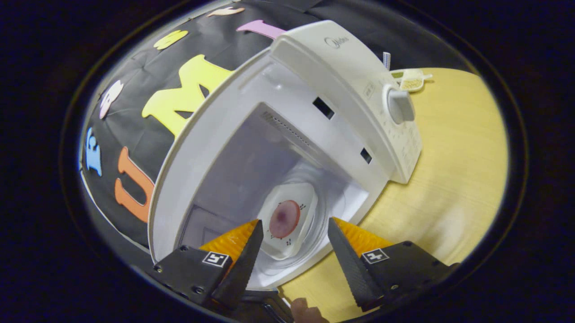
From the viewpoint of this shot, is the control knob at (400, 105) under 20 cm away? Return a boolean.
True
What's the camera depth reading for point (406, 205)? In cm, please.
14.8 cm.
What is the distance between the camera and point (247, 79)? In cm, please.
8.1 cm.
What's the distance from my viewpoint to point (188, 129)? In cm, please.
7.5 cm.
quick check: point (237, 251) or point (410, 134) closer to cam?
Point (237, 251).
closer to camera: point (344, 194) or point (243, 77)?
Point (243, 77).
Report the point-to-point distance between point (406, 205) and the control knob at (400, 105). In cm, please.
15.3 cm.
Give me the direct distance from point (243, 77) to point (247, 79). In cm, please.
0.3 cm.
